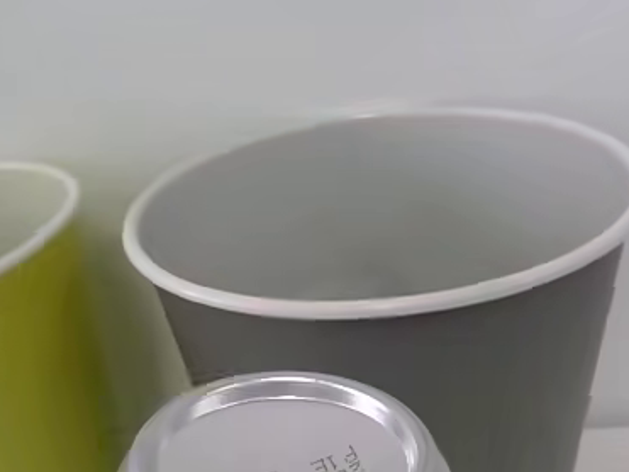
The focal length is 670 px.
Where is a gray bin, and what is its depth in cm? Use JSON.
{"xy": [433, 240], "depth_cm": 36.7}
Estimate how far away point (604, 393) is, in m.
0.447
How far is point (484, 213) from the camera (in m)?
0.342
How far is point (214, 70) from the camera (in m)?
0.346
